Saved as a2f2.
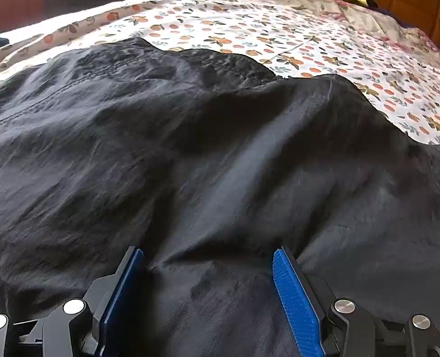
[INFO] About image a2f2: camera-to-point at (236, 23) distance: 22.6 inches.
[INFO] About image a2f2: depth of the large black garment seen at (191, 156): 6.3 inches.
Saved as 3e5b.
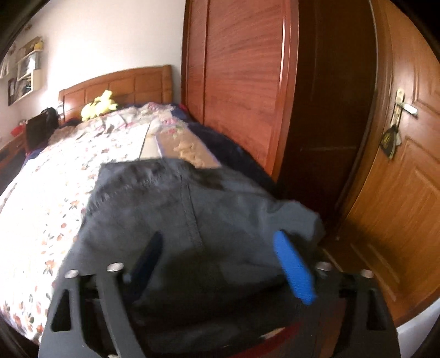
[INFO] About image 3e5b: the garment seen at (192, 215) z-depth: 6.7 inches.
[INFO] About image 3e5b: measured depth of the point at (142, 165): 10.3 inches.
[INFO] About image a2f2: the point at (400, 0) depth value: 46.7 inches.
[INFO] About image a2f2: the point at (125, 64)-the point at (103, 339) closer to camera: The point at (103, 339).
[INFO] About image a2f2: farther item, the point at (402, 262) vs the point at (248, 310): The point at (402, 262).
